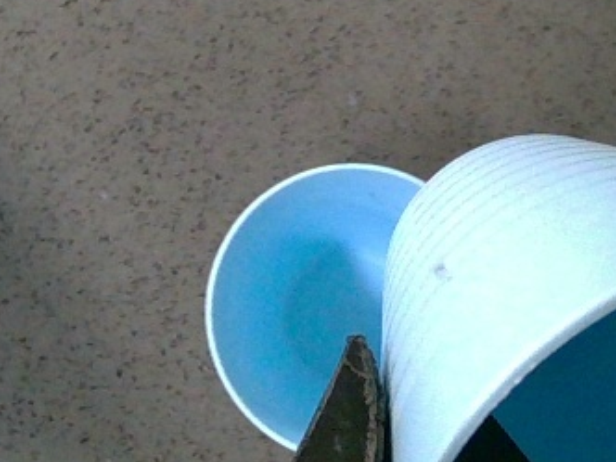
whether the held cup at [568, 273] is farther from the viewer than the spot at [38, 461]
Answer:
no
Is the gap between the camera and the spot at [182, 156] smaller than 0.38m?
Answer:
yes
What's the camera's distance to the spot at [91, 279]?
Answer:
It's roughly 270mm from the lens.
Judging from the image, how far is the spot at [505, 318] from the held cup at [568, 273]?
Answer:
~8mm
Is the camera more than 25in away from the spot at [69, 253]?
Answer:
no
